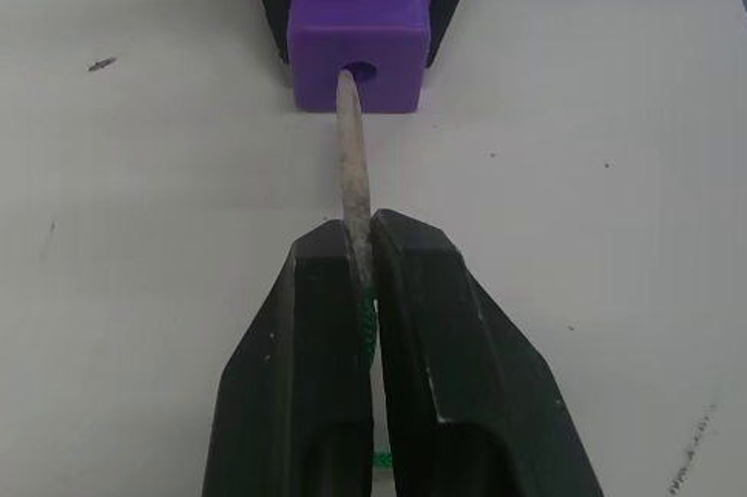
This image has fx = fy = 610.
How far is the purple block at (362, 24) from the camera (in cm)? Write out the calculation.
True size ≈ 2.8 cm
Edge pixels: (289, 24), (429, 24)
Size in the image = 429 - 289 = 140 px
Depth = focal length × true size / size in the image = 610 × 2.8 / 140 = 12.2 cm
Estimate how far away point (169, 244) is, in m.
0.13
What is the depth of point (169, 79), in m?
0.15
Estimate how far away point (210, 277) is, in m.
0.12
